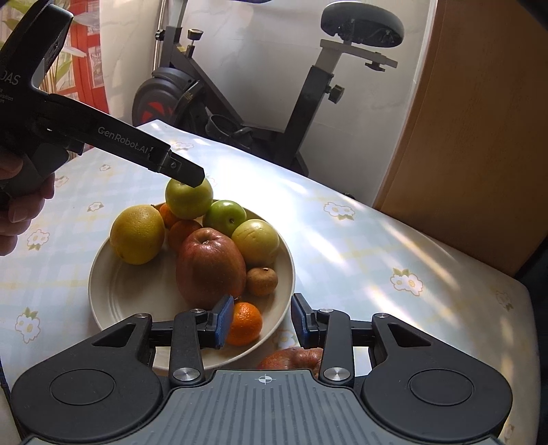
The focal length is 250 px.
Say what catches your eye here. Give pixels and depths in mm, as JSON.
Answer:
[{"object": "reddish apple", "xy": [210, 269], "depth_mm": 190}, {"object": "yellow-green apple", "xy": [188, 199], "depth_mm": 228}, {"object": "table", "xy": [360, 246], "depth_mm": 301}]

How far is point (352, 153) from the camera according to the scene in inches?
37.02

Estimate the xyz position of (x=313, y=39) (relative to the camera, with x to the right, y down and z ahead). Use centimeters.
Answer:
(18.7, -73.7, 71.9)

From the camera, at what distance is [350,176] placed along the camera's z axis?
3.291 ft

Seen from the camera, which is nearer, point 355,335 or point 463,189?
point 355,335

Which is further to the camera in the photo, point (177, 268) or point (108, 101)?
point (108, 101)

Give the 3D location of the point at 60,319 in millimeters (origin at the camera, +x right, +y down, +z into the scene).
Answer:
(-207, 82, 192)

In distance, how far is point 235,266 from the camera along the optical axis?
0.20 metres

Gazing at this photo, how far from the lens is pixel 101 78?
23.35 inches

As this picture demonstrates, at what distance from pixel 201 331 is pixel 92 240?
26.1cm

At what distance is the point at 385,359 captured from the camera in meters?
0.06

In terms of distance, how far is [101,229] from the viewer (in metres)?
0.28

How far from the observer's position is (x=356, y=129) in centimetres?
87.3

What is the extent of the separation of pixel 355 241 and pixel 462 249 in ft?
0.73

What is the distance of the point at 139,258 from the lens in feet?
0.74

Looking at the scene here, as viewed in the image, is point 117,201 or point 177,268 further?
point 117,201

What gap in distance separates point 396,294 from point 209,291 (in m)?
0.20

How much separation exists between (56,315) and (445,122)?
519 mm
